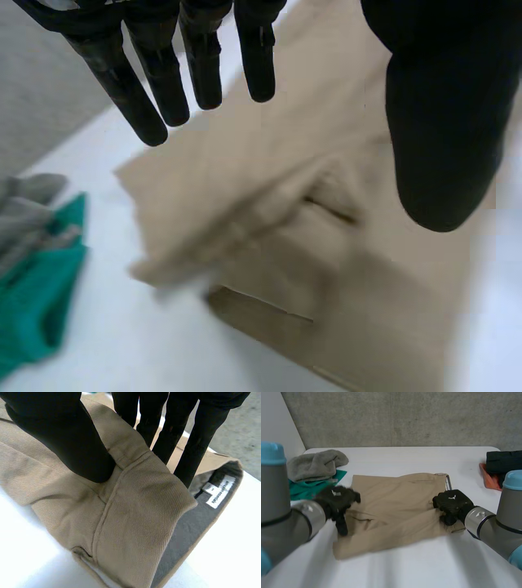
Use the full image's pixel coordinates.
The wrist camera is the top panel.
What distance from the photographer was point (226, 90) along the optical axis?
537mm

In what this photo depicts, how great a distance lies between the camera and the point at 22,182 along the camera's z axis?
475mm

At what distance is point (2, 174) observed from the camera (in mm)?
603

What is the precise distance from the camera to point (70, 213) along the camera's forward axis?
46.6 cm

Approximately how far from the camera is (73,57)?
1.963 feet

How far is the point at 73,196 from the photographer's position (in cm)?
48.5

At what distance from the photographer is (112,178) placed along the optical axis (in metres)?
0.484

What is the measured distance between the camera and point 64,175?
55.4 cm

